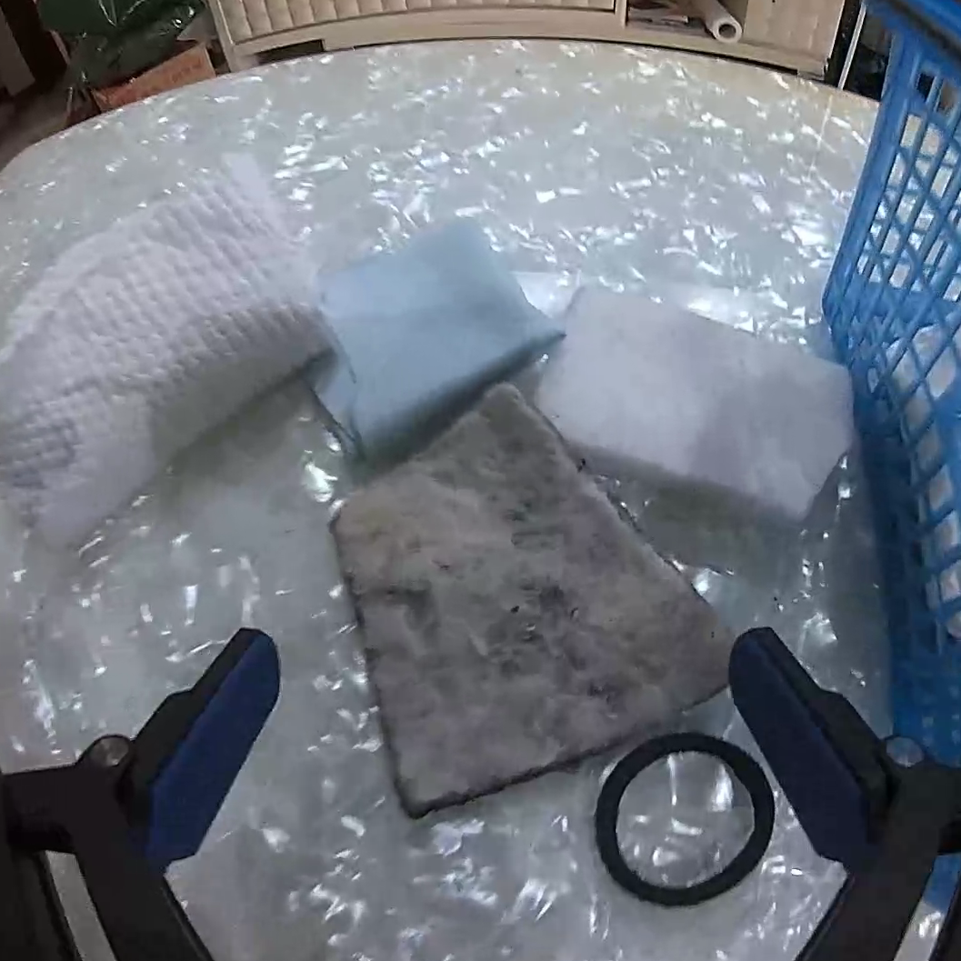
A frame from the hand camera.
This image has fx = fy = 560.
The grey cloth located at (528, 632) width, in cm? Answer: Probably around 6.9 cm.
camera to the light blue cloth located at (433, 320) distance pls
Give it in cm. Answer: Close to 16.1 cm.
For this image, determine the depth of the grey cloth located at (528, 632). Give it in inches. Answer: Roughly 4.8 in.
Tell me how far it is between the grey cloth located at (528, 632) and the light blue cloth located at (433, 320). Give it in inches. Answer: Close to 3.7 in.
